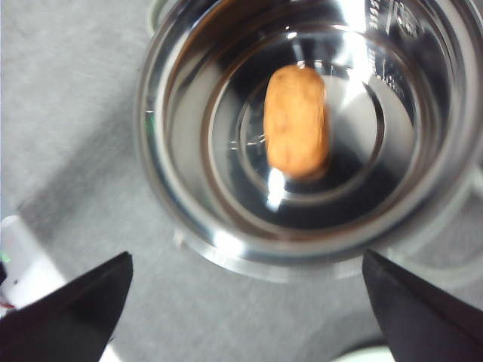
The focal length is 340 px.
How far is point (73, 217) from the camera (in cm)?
42.7
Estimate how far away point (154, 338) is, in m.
0.37
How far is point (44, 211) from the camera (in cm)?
44.3
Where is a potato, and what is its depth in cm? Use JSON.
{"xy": [296, 127], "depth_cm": 26.0}
